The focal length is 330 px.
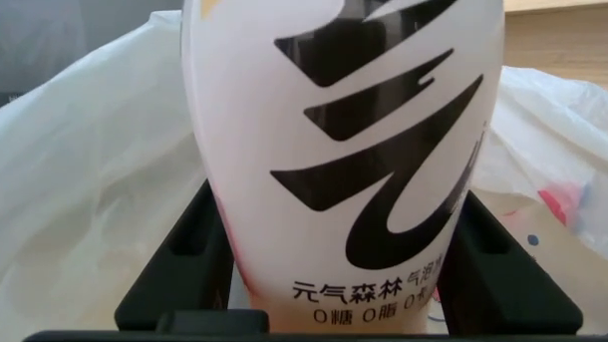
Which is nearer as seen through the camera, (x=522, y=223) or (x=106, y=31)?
(x=522, y=223)

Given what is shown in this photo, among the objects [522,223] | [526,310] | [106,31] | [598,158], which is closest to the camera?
[526,310]

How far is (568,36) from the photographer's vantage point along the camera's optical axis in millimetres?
315

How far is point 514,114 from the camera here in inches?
7.30

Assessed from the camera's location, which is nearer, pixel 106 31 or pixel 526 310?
pixel 526 310

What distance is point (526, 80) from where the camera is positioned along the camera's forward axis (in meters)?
0.182

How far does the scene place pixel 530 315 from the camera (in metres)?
0.065

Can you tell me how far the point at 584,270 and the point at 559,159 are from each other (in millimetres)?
63

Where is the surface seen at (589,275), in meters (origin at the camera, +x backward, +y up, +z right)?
(-0.176, -0.057, 0.156)

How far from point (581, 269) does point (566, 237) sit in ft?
0.061

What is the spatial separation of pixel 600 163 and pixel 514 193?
1.79 inches

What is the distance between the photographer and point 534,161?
18.8 centimetres

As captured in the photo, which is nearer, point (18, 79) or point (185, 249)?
point (185, 249)

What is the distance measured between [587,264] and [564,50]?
245 mm

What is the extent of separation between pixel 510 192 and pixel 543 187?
0.059ft

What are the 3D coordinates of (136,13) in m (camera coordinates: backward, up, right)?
(-0.310, 0.152, -0.162)

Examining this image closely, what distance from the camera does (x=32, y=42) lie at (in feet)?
1.045

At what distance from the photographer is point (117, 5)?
0.310 m

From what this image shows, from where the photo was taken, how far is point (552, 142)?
181 mm

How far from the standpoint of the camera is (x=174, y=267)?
7.5cm

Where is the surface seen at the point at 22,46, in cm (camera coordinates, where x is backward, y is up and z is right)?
(-31.9, 12.4, -28.0)

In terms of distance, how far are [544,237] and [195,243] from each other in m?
0.212

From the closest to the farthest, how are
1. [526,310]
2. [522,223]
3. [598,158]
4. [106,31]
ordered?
[526,310] → [598,158] → [522,223] → [106,31]
